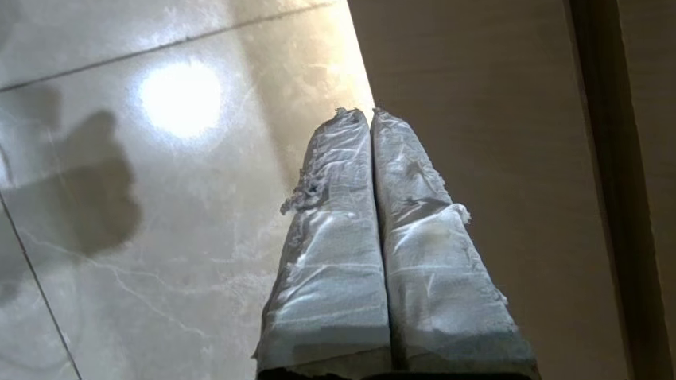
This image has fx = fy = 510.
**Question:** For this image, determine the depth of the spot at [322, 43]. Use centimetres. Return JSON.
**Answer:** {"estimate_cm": 72.4}

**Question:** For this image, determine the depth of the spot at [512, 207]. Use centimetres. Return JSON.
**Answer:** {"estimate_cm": 39.8}

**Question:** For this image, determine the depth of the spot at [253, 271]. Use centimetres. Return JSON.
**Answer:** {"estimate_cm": 73.6}

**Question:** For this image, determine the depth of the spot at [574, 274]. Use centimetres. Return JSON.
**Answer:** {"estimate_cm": 36.3}

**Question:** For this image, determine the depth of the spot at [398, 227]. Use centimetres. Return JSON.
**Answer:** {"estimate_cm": 8.8}

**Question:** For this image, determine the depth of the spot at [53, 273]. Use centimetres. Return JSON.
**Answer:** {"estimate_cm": 63.7}

